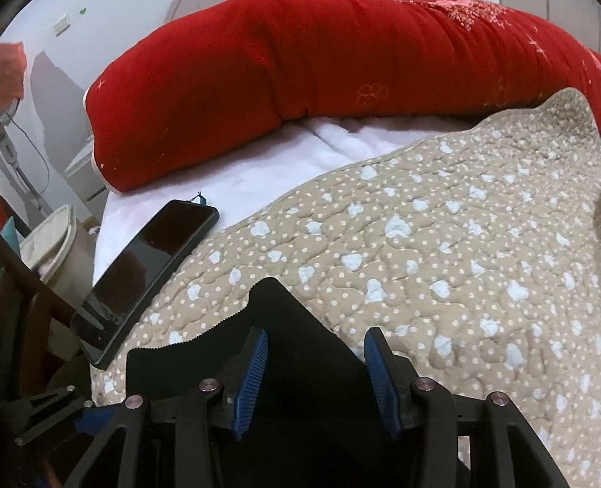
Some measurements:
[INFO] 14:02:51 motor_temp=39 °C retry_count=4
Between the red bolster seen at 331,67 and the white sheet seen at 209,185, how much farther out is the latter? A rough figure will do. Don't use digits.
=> five centimetres
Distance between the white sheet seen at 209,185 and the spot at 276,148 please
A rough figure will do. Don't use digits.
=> eight centimetres
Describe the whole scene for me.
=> A bed or similar padded surface is covered with a beige quilt patterned in white, with a long red cushion lying across a white sheet at the back. A dark phone rests near the left edge, and a black gripper with blue pads is at the bottom beside a piece of black cloth. Assorted items stand near a pale wall on the left.
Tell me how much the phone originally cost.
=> I can't tell the phone's price from a photo.
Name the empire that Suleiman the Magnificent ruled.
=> The Ottoman Empire
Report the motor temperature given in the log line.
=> The motor temperature is 39 °C.
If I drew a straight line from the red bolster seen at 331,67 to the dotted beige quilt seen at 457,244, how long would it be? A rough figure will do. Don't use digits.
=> nineteen centimetres
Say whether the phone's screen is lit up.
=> No, the phone's screen is dark.
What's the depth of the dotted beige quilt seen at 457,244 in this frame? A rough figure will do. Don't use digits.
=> fifteen centimetres
